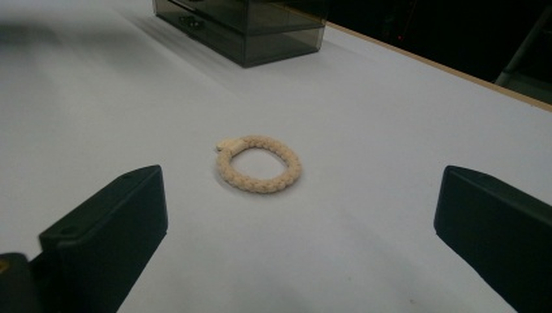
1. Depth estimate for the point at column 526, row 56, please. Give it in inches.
49.7 inches
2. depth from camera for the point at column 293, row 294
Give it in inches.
4.9 inches
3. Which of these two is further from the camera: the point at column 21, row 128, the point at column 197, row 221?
the point at column 21, row 128
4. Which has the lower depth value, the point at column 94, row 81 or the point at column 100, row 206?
the point at column 100, row 206
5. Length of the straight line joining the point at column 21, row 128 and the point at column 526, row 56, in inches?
68.4 inches
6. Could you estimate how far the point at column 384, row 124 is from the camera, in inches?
10.2 inches
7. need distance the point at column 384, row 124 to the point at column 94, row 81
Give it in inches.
10.6 inches
